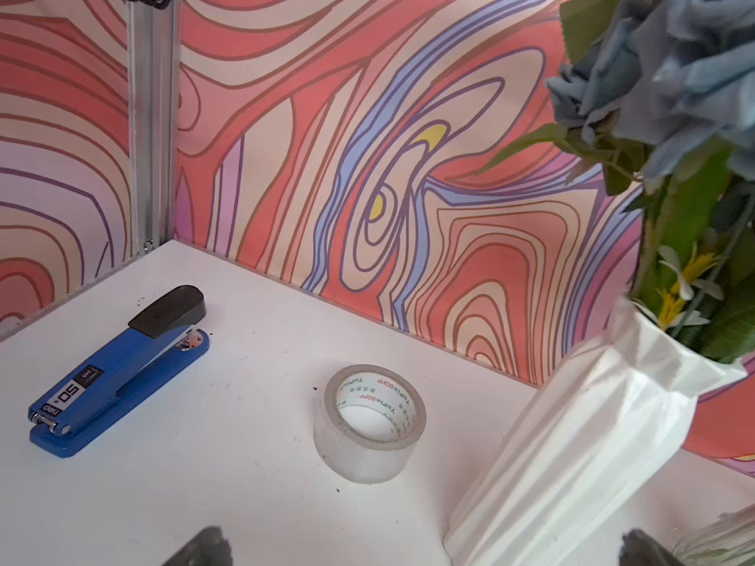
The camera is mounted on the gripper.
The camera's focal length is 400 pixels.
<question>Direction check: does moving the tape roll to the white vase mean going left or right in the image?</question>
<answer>Right</answer>
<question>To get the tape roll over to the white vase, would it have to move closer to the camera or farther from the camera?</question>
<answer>Closer</answer>
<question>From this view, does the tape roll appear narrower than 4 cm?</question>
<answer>No</answer>
